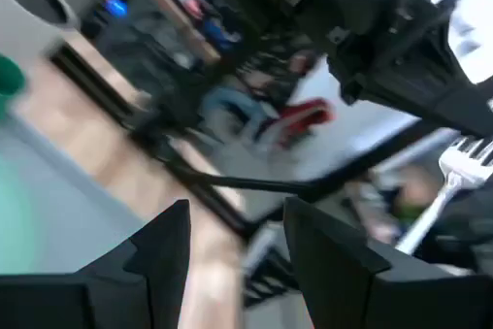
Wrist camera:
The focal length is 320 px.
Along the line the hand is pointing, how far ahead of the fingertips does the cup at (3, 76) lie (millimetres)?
337 millimetres

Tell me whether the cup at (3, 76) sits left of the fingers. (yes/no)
yes

